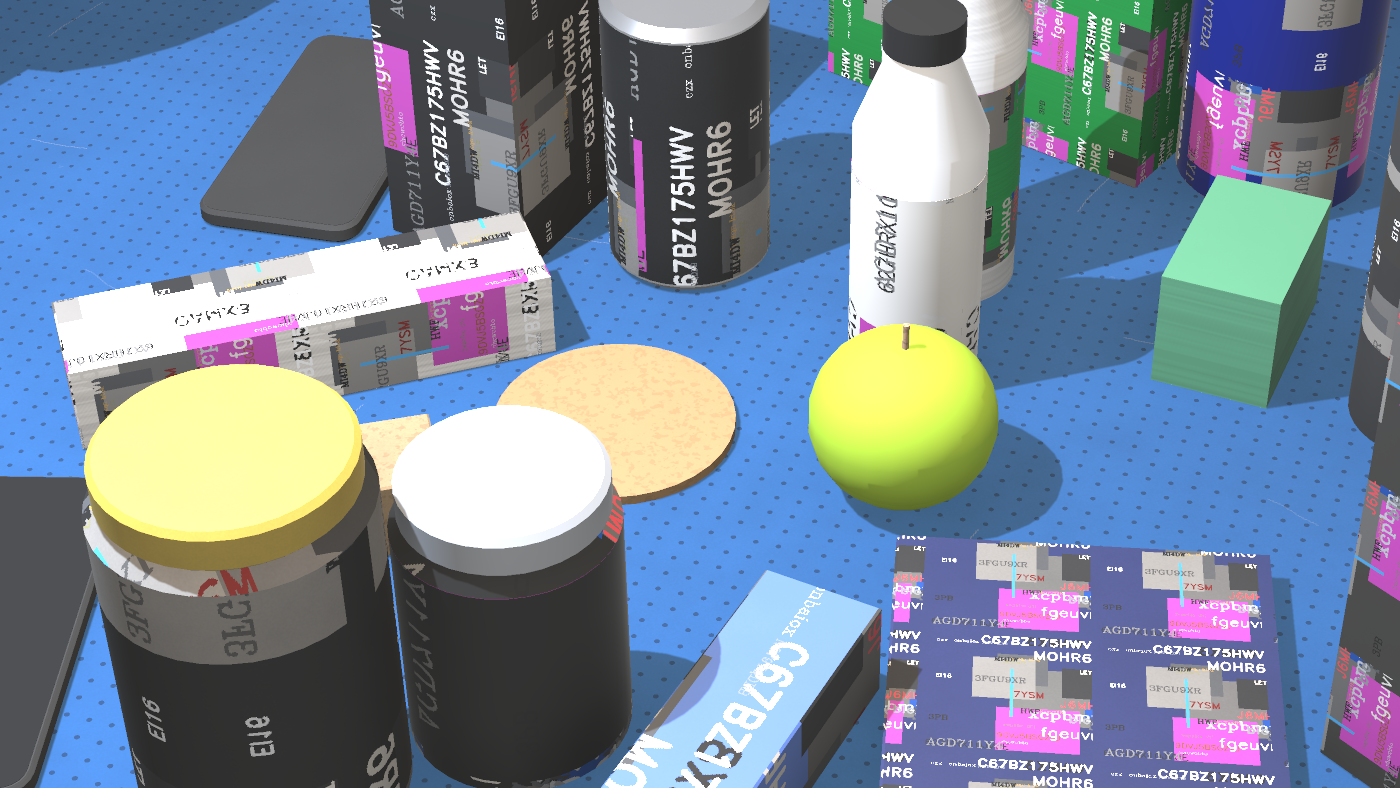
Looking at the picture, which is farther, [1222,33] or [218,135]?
[218,135]

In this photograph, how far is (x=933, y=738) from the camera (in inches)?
35.17

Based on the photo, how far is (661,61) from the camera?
3.403 feet

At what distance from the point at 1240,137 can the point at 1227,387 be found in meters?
0.125

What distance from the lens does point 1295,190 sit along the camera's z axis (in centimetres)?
112.2

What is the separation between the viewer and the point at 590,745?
0.885 meters

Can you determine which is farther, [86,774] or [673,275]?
[673,275]

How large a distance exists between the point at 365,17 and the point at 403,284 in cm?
26.9

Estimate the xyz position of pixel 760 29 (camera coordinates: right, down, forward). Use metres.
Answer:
(0.023, -0.139, 1.048)

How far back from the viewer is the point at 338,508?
79.5cm

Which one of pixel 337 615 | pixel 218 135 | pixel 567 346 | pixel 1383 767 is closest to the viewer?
pixel 337 615

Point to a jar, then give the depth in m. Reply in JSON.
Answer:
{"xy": [246, 585], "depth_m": 0.785}

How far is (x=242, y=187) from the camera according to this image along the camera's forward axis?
45.54 inches

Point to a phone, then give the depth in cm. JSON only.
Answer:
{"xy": [309, 151], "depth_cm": 117.7}

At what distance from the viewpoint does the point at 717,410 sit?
1040 millimetres

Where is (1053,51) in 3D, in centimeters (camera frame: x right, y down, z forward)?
(14.8, -14.3, 114.7)

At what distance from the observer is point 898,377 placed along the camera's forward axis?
37.86 inches

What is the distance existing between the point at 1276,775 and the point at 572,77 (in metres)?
0.410

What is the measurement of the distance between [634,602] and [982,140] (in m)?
0.208
